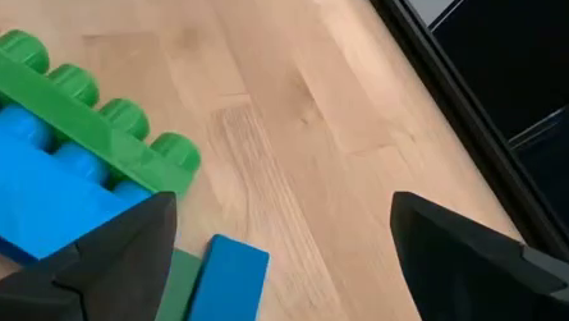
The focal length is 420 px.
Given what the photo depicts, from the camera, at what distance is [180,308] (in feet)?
0.589

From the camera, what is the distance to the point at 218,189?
22.9cm

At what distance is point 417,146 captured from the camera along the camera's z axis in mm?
310

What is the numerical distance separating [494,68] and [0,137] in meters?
1.407

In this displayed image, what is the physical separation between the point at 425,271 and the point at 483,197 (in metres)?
0.243

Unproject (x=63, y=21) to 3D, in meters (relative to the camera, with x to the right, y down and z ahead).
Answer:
(-0.136, -0.085, 0.239)

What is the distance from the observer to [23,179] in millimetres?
160

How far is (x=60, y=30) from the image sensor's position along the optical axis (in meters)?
0.235

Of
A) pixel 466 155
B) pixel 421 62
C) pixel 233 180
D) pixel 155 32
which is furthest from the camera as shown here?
pixel 421 62

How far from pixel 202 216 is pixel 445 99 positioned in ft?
0.735

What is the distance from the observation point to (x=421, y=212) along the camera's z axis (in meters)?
0.096

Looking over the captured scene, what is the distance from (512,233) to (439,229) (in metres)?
0.252

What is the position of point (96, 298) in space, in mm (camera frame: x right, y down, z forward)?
(-29, 21, 62)

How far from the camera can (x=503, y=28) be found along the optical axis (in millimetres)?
1283

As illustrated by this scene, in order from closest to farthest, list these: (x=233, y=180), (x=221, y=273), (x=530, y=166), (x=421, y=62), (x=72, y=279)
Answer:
(x=72, y=279)
(x=221, y=273)
(x=233, y=180)
(x=421, y=62)
(x=530, y=166)

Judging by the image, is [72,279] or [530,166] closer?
[72,279]

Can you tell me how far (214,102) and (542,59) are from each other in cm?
122.6

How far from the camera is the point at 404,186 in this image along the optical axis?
0.938ft

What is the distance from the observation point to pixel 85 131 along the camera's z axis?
0.592 feet

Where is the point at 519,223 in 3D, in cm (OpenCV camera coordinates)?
(16.4, 4.3, 30.9)

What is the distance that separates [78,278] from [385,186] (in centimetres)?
23.8

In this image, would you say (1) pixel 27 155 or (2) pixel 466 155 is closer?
(1) pixel 27 155

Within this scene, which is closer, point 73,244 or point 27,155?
point 73,244
